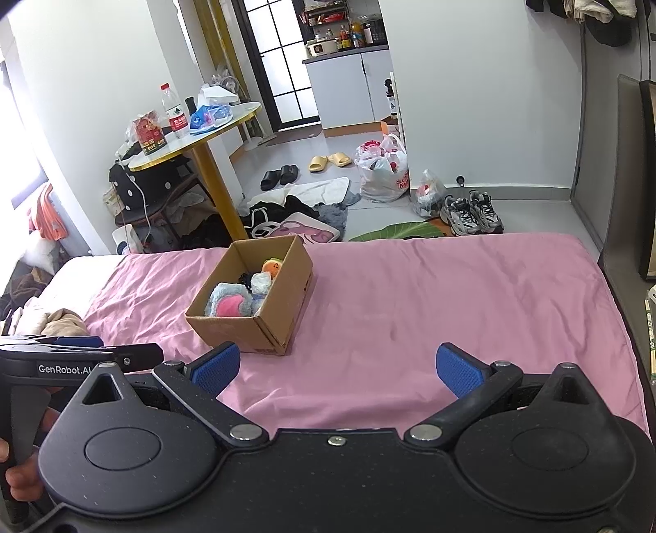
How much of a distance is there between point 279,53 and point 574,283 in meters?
3.084

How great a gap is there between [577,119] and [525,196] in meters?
0.497

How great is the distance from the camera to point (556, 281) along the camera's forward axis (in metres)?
0.405

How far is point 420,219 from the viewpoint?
1.355 m

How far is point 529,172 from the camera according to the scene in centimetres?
121.4

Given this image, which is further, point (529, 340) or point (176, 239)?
point (176, 239)

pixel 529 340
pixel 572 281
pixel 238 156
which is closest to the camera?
pixel 529 340

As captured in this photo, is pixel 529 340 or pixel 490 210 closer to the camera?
pixel 529 340

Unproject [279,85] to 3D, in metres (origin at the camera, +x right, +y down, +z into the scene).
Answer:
(-0.589, -1.873, 2.650)

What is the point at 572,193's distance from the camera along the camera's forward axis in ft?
3.865

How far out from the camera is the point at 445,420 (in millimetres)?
60

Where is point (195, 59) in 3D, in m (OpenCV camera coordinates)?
(-1.357, -2.021, 2.169)

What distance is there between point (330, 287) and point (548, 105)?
4.173 ft

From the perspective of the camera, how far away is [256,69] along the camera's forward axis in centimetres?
252.3

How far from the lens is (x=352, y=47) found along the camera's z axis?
82.30 inches

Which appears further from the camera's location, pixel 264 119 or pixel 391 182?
pixel 264 119

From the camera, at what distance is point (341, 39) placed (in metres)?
2.066

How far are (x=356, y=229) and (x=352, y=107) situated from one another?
1.435 m

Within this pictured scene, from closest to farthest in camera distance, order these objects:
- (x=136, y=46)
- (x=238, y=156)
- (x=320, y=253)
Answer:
(x=320, y=253) < (x=136, y=46) < (x=238, y=156)

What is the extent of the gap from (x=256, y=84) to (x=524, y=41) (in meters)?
2.608

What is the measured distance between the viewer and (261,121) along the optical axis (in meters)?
2.876

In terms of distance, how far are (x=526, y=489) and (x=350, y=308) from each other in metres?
0.463

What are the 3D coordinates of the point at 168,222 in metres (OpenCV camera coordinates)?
(-0.807, -0.231, 1.286)
